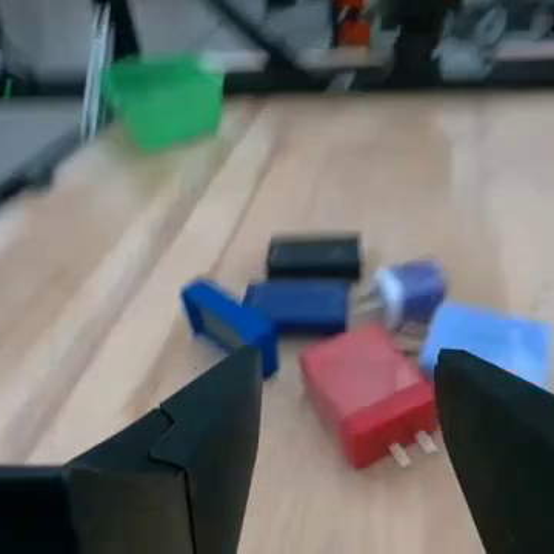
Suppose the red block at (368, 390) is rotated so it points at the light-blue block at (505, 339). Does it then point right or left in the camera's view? right
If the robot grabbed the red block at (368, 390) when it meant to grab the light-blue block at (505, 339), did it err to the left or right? left
